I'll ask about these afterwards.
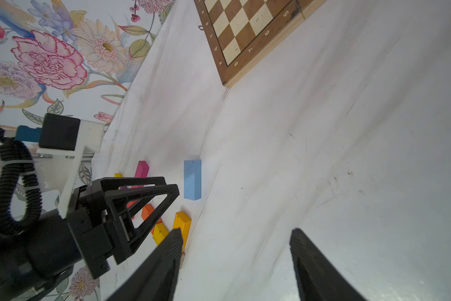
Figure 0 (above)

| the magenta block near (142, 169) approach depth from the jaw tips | 0.258 m |
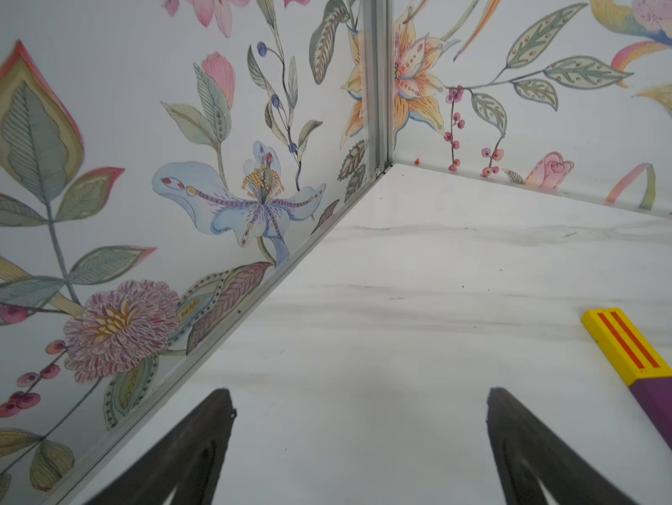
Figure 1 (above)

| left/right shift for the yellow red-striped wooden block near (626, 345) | Right 0.206 m |
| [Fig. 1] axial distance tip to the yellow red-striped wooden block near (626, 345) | 0.100 m |
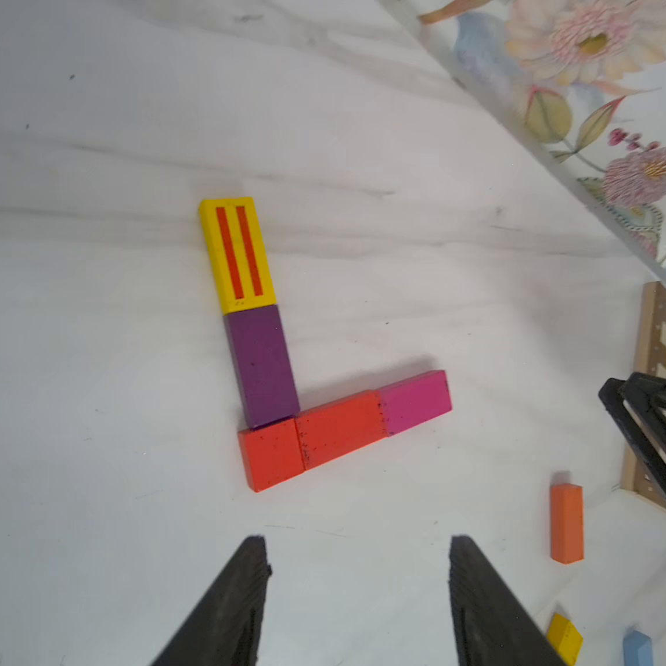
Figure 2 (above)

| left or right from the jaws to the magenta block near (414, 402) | Right |
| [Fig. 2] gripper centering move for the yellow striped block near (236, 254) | Left 0.067 m / up 0.031 m |
